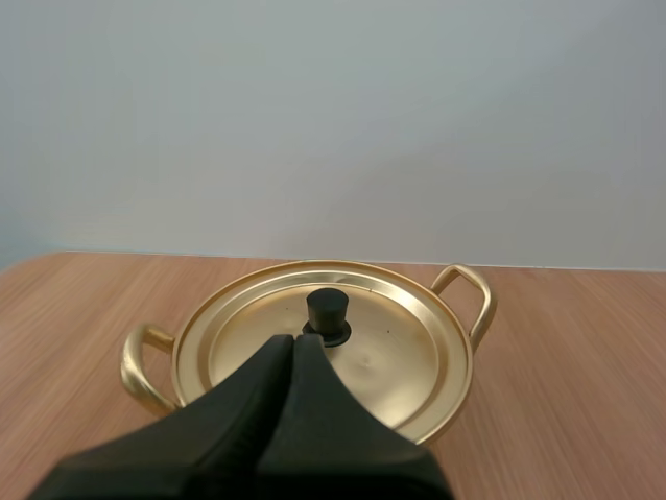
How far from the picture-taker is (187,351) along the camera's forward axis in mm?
229

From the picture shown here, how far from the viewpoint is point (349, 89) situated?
35.9 cm

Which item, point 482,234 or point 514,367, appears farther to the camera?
point 482,234

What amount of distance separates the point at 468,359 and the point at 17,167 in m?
0.453

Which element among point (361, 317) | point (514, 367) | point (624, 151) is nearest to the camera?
point (361, 317)

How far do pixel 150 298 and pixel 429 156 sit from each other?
29.6 centimetres

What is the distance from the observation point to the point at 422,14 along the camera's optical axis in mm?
327

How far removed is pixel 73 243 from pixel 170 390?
0.848 feet

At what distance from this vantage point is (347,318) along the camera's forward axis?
0.245 metres

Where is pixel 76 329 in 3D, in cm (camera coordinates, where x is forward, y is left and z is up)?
(34.4, 21.6, -6.7)

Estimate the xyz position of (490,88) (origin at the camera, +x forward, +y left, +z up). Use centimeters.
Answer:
(35.3, -13.9, 14.3)

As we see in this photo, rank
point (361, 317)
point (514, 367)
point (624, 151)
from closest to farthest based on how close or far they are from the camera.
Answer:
point (361, 317), point (514, 367), point (624, 151)

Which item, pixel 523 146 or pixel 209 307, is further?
pixel 523 146

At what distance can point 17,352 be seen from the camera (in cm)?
32.0

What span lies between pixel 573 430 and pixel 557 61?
0.964 feet

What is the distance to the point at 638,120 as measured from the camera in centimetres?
36.0

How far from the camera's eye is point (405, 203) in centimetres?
41.1

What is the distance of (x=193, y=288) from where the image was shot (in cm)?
39.8

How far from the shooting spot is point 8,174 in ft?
1.343

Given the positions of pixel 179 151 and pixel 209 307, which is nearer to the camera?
pixel 209 307

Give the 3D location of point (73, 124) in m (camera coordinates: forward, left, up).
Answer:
(0.382, 0.244, 0.118)

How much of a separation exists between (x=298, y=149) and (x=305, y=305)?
179mm

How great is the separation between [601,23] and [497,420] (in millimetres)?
325
